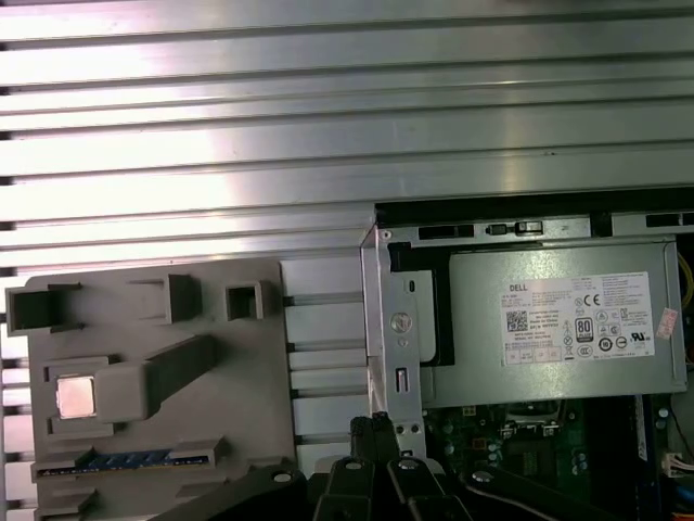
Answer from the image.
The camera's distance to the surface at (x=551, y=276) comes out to 8.5 inches.
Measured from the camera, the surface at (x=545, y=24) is 15.0 inches away.
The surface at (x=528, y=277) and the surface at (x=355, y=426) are 4.7 inches apart.
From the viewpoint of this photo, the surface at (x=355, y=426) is 6.0 inches away.
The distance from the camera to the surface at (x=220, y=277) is 14.4 inches.
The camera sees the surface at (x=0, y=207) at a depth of 14.6 inches.
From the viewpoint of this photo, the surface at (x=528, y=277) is 8.4 inches away.
